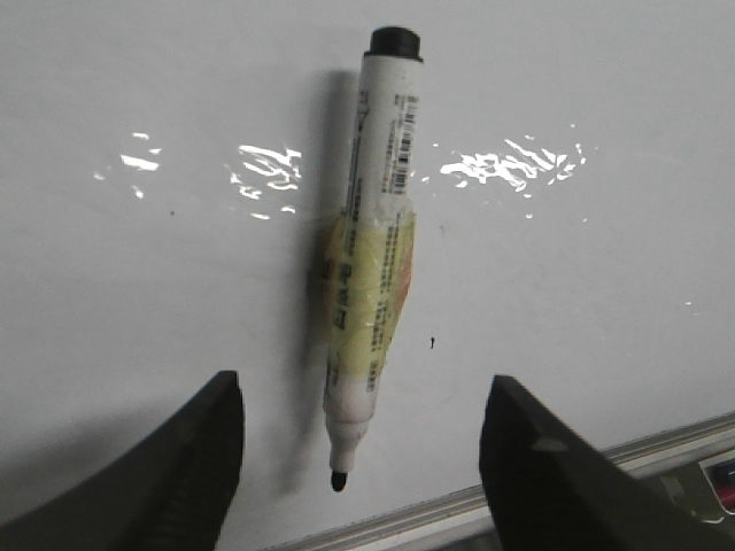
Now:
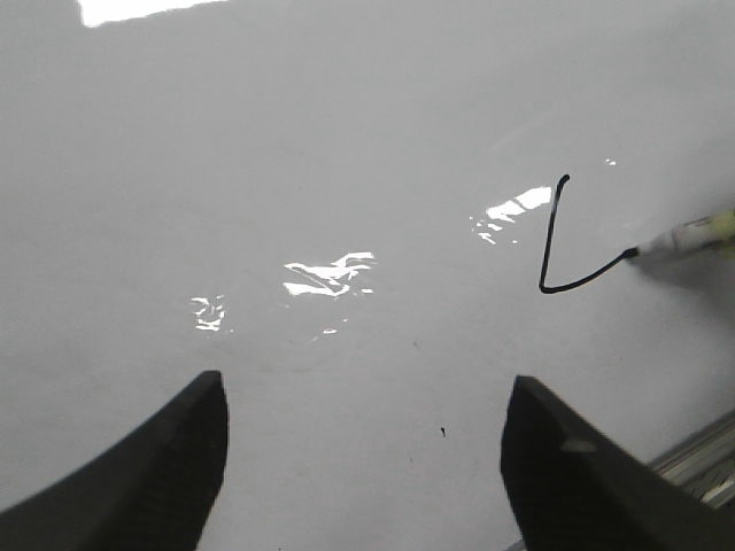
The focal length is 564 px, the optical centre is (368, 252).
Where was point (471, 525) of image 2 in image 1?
[421, 455]
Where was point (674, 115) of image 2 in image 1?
out of view
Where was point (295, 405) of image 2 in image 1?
[276, 248]
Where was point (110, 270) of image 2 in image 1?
out of view
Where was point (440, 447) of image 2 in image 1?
[423, 358]
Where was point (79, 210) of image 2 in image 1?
out of view
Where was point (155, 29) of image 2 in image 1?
out of view
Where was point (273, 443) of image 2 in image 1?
[232, 285]
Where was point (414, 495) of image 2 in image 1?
[374, 403]
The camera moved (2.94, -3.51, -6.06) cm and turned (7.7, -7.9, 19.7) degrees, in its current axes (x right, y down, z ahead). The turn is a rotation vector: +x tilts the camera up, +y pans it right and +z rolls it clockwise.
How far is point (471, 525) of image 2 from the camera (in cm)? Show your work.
Same point in image 1: (421, 455)
Lens distortion: small
With the camera's turn undone = (421, 455) rotated by (-7.7, 7.9, -19.7) degrees = (591, 505)
Parallax in x = 591 - 471 = 120 px
Pixels from centre = 591 - 368 = 223 px
Depth = (focal length * move right - pixels from centre * move ahead) / parallax = (564 * 2.94 - 223 * (-6.06)) / 120 = (1658.16 - (-1351.38)) / 120 = 3009.54 / 120 = 25.1 cm
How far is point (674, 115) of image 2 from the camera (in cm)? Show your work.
Same point in image 1: out of view, so can't triangulate
Depth ~ 28.9 cm
